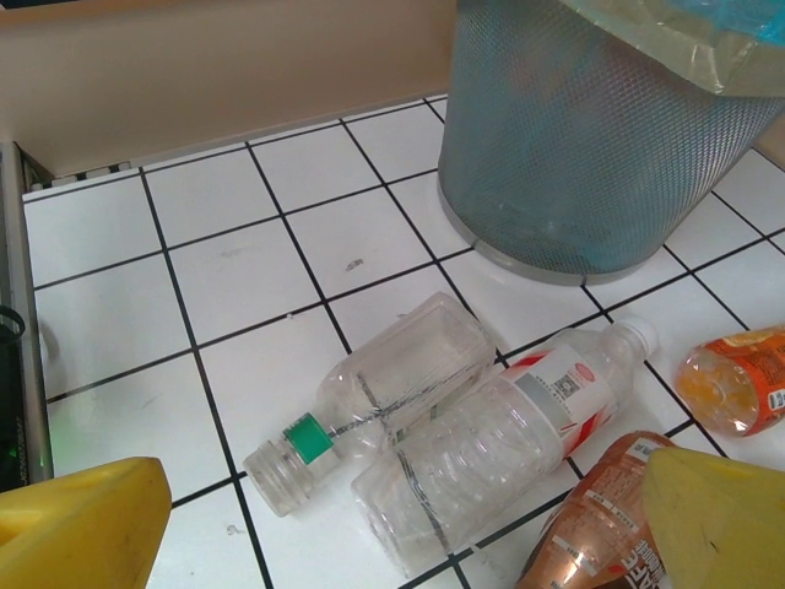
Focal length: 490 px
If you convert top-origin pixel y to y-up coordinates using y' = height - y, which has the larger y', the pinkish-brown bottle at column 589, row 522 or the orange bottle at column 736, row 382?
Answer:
the orange bottle
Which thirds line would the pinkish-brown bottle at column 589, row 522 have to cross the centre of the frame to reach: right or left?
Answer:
left
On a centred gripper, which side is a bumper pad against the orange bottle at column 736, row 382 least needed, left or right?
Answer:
left
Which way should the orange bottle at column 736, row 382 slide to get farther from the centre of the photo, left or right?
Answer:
right
